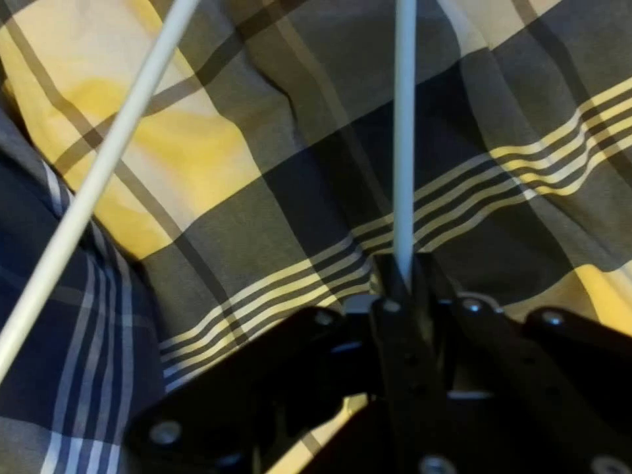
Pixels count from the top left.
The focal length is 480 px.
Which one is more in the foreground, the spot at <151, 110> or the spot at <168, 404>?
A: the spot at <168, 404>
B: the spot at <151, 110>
A: the spot at <168, 404>
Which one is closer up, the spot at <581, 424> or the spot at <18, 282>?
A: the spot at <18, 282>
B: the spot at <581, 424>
B: the spot at <581, 424>
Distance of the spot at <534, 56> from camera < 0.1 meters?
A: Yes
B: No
B: No
